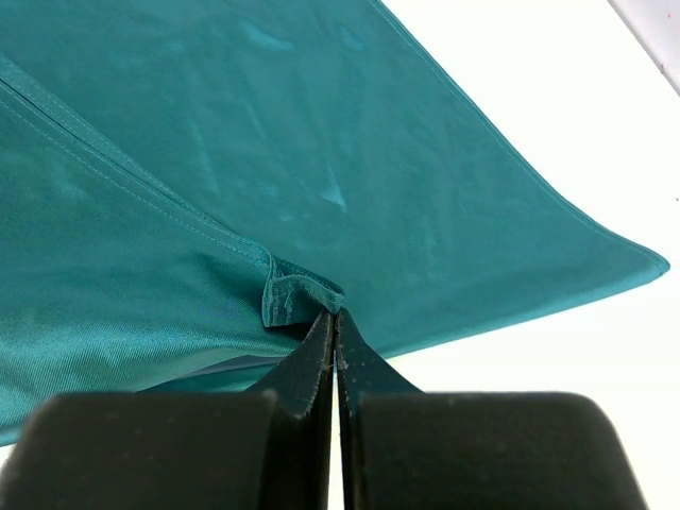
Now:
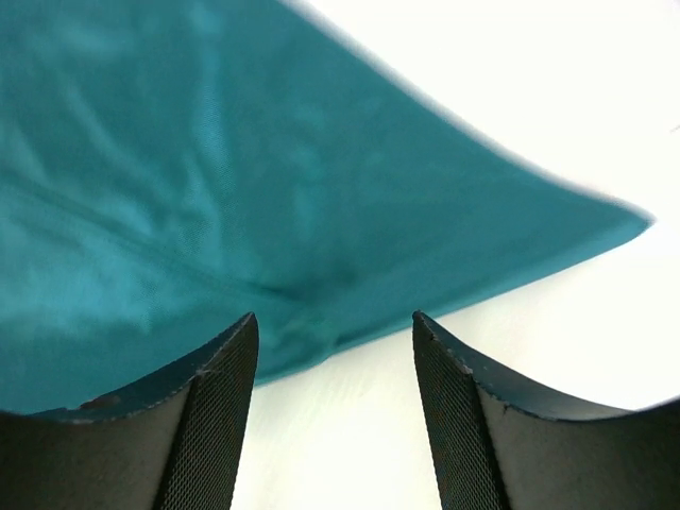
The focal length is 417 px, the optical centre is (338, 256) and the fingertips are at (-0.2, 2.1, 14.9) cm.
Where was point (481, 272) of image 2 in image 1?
[544, 292]
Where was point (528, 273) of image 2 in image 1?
[580, 297]
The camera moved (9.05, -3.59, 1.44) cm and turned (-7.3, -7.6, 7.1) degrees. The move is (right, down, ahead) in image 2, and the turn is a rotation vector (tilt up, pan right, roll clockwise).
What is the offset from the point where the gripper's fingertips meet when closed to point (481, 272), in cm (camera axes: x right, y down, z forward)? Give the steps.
Match in image 1: (544, 292)
Lens distortion: small
Without the rotation = (544, 292) rotated by (7.3, 7.6, -7.1) degrees = (618, 208)
Disparity in x = 618 − 481 = 137 px
Pixels from centre = 618 − 338 = 280 px
Depth = (focal length × move right − pixels from centre × move ahead) ÷ disparity = (417 × 9.05 − 280 × 1.44) ÷ 137 = (3773.85 − 403.2) ÷ 137 = 3370.65 ÷ 137 = 24.6 cm
Right of the camera = (x − centre x) × depth ÷ focal length = (481 − 338) × 24.6 ÷ 417 = 8.4 cm
Down from the camera = (y − centre y) × depth ÷ focal length = (272 − 256) × 24.6 ÷ 417 = 0.9 cm
Offset = (right, down, depth) − fingertips = (8.4, 0.9, 24.6) − (-0.2, 2.1, 14.9) = (8.6, -1.2, 9.7) cm
Would the fingertips close on that exact spot? no
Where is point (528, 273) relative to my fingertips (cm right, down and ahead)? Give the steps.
Match in image 1: (580, 297)
Lens distortion: small
Without the rotation = (580, 297) rotated by (7.3, 7.6, -7.1) degrees = (661, 208)
Disparity in x = 661 − 528 = 133 px
Pixels from centre = 661 − 338 = 323 px
Depth = (focal length × move right − pixels from centre × move ahead) ÷ disparity = (417 × 9.05 − 323 × 1.44) ÷ 133 = (3773.85 − 465.12) ÷ 133 = 3308.73 ÷ 133 = 24.9 cm
Right of the camera = (x − centre x) × depth ÷ focal length = (528 − 338) × 24.9 ÷ 417 = 11.3 cm
Down from the camera = (y − centre y) × depth ÷ focal length = (273 − 256) × 24.9 ÷ 417 = 1.0 cm
Offset = (right, down, depth) − fingertips = (11.3, 1.0, 24.9) − (-0.2, 2.1, 14.9) = (11.5, -1.1, 10.0) cm
Would the fingertips close on that exact spot? no
